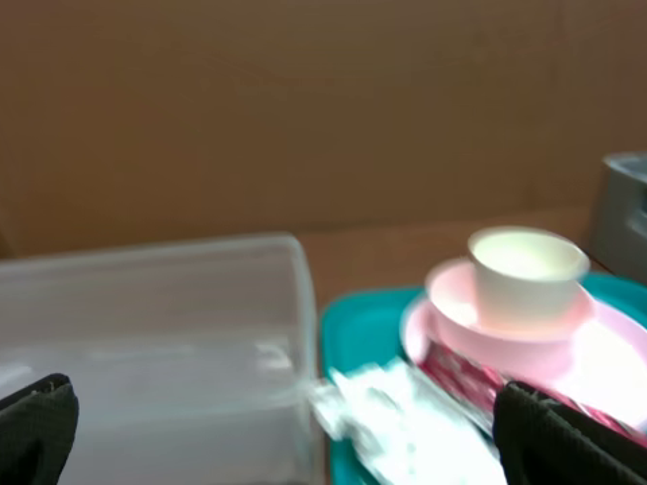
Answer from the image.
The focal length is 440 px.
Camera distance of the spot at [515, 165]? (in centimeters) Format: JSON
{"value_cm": 61.0}
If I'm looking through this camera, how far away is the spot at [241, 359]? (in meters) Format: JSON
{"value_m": 0.384}
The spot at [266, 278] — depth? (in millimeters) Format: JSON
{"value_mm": 379}
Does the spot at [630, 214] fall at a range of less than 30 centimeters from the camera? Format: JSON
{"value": false}
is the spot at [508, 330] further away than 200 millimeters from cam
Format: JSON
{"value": true}
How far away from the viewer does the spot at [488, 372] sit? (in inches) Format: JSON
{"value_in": 11.2}
